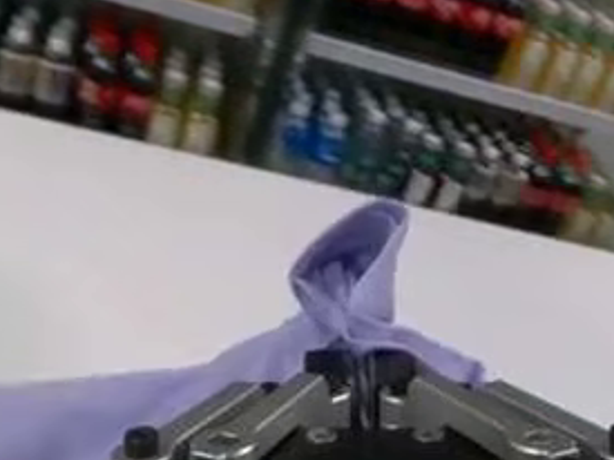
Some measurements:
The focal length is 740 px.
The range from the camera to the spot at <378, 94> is 166 centimeters.
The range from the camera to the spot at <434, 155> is 155 centimeters.
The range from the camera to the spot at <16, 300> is 41 centimeters.
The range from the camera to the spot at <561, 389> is 51 centimeters.
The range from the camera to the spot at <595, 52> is 152 centimeters.
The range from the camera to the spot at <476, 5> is 144 centimeters.
